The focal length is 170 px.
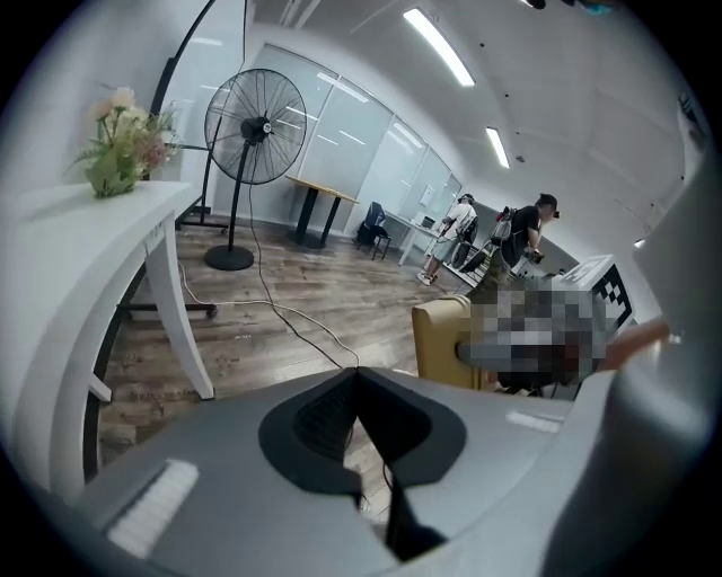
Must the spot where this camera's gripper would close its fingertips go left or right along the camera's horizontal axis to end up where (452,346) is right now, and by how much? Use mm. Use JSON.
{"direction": "right", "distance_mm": 97}

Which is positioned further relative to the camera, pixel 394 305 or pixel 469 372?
pixel 394 305

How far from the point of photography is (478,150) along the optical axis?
10.206 ft

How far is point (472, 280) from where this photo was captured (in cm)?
440.2

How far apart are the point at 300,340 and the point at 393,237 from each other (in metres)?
3.62

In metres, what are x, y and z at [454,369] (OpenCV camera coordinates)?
(0.109, 0.094, 0.166)

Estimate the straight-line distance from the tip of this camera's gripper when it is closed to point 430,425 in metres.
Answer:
0.06

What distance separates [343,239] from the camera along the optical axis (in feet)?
9.91

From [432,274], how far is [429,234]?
0.72 m

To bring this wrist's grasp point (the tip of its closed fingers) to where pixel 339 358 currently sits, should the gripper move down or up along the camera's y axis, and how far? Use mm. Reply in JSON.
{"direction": "down", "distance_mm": 377}

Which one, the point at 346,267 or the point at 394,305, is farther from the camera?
the point at 346,267

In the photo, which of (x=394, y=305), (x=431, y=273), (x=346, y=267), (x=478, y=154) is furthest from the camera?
(x=478, y=154)

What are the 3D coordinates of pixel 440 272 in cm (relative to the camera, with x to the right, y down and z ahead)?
(212.6, -35.9, 407.1)

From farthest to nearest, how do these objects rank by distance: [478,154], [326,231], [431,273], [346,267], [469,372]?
1. [478,154]
2. [431,273]
3. [326,231]
4. [346,267]
5. [469,372]

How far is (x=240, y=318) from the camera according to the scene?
0.88 meters

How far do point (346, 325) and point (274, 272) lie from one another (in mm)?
774

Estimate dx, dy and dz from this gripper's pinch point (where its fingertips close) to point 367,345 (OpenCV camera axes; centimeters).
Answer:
(6.2, 35.7, 102.5)

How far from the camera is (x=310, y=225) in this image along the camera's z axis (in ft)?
9.12

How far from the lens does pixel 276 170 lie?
104.5 centimetres

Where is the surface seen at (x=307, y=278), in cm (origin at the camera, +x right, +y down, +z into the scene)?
(-45.1, -6.6, 150.9)

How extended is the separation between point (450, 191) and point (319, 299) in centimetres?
475.1

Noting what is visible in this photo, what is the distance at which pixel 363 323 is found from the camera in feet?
4.29

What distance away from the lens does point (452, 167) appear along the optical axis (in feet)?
11.41

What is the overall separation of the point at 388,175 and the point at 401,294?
2.38 m

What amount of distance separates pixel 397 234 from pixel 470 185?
2891 mm

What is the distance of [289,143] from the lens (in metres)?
0.96
